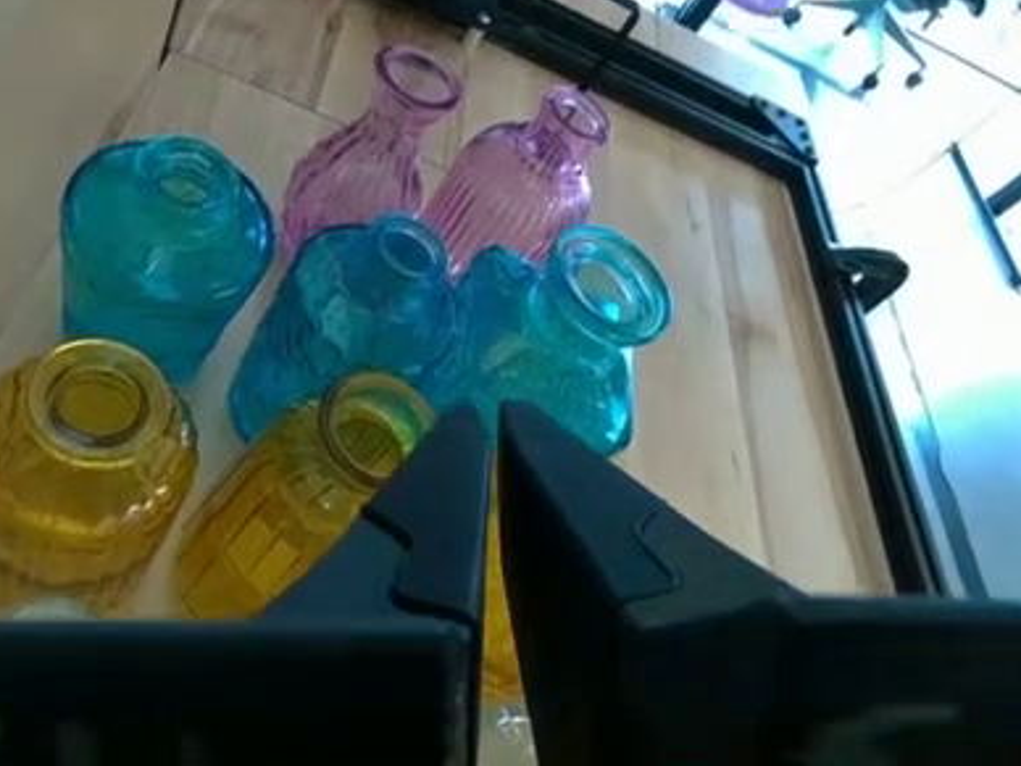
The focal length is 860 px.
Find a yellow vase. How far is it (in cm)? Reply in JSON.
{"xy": [80, 440], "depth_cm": 21.2}
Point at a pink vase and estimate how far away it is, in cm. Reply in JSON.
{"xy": [353, 182], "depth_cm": 36.1}
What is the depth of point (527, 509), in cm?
8.2
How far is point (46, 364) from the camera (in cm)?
21.9
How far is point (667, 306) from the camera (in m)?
0.287
